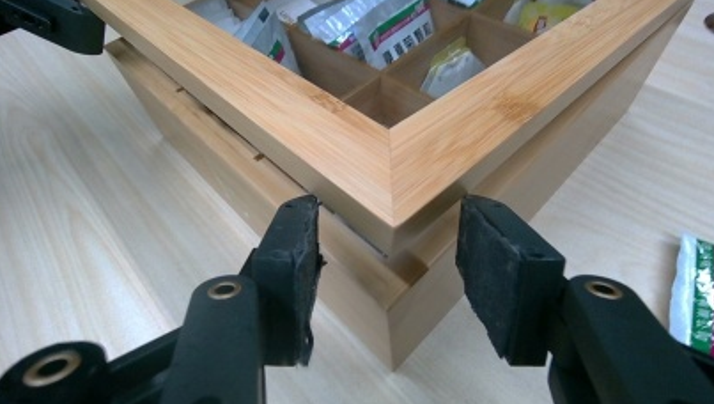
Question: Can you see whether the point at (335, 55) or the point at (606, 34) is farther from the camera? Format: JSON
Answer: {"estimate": "point at (335, 55)"}

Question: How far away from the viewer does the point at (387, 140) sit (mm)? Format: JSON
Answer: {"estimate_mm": 99}

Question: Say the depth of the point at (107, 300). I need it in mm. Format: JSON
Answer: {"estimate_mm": 205}

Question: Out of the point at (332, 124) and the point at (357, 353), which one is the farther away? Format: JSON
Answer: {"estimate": "point at (357, 353)"}

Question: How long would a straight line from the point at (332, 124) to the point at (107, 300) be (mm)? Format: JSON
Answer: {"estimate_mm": 178}

